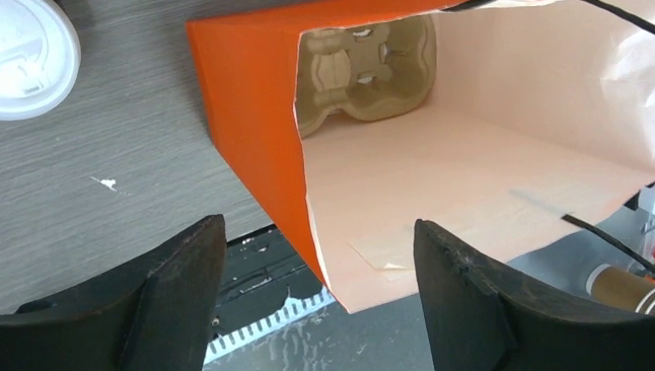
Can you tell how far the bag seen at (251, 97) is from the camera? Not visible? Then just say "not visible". Somewhere near 217 mm.
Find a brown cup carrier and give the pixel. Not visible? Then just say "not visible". (365, 77)
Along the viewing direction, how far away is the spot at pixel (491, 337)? Approximately 80 mm.
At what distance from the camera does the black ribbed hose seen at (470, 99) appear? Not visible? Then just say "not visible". not visible
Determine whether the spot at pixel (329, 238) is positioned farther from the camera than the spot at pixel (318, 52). No.
